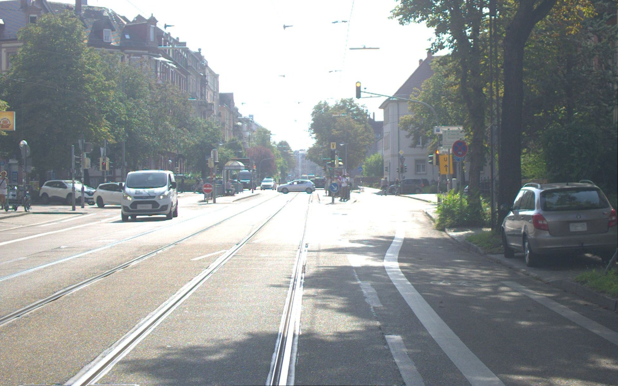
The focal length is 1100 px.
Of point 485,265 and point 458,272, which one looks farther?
point 485,265

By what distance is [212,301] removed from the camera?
13.4m

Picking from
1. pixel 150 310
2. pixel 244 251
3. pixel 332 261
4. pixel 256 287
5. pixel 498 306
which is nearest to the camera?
pixel 150 310

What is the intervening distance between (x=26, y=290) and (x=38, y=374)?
7011 mm

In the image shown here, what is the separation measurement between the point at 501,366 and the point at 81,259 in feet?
43.7

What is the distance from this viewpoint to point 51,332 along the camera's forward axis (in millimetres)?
10744

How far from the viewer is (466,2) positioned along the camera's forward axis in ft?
109

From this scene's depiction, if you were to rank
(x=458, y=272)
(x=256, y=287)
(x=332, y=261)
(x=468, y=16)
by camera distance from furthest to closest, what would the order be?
(x=468, y=16), (x=332, y=261), (x=458, y=272), (x=256, y=287)

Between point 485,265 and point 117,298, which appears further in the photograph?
point 485,265

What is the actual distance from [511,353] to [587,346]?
1.03 m

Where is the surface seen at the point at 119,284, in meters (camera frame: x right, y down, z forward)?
(-2.71, 1.37, 15.91)

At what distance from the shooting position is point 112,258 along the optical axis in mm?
21107

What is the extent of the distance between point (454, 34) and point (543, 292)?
62.6ft

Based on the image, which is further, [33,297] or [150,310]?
[33,297]

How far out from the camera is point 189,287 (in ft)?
51.1

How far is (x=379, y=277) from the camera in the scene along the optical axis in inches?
673

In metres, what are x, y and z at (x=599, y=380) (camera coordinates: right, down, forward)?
(2.31, 1.50, 8.71)

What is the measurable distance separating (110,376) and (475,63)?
28061 millimetres

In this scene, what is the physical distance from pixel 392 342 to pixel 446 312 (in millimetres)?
2723

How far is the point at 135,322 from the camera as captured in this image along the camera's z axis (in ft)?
38.4

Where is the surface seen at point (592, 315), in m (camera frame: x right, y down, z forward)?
(3.39, 1.50, 13.12)

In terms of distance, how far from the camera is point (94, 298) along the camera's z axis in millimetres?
13982

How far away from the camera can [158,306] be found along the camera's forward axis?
1318 centimetres
